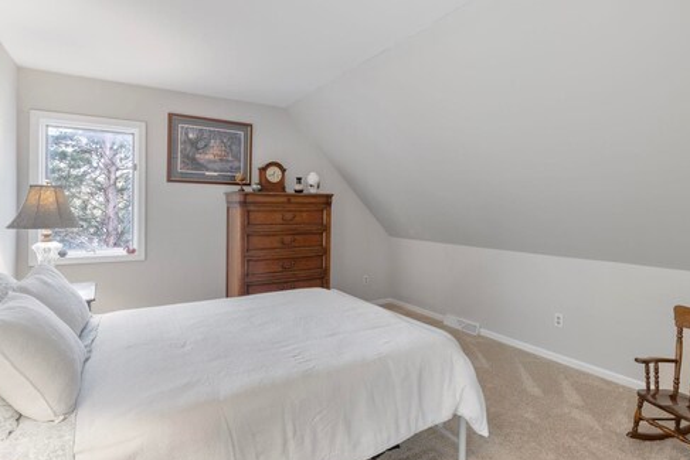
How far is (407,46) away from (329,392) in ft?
7.15

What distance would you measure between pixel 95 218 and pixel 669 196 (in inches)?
178

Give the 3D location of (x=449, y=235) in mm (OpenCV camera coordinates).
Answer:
(1152, 55, 4319)

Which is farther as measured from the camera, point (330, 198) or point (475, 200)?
point (330, 198)

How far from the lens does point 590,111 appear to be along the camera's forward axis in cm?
216

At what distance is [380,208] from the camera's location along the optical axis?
192 inches

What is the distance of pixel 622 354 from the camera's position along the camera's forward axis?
2982 millimetres

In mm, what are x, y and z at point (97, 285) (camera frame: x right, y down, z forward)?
(-2225, 488, 3728)

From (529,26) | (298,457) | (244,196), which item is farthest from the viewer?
(244,196)

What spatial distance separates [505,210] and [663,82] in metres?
1.65

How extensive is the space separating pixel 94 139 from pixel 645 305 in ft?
15.8

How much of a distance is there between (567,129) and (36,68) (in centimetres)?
415

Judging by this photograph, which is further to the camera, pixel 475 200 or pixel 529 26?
pixel 475 200

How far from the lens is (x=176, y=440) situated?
1.34m

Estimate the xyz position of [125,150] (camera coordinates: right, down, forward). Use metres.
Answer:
(-2.08, -0.76, 3.86)

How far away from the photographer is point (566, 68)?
204 centimetres

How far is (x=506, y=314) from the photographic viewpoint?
3827 mm

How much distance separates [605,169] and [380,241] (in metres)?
3.15

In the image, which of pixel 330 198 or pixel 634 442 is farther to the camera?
pixel 330 198

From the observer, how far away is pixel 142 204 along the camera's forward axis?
12.6 feet

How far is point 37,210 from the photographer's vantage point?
2.67m

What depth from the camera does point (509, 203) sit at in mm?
3250

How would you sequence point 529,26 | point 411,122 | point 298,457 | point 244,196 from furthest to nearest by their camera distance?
point 244,196 > point 411,122 > point 529,26 > point 298,457
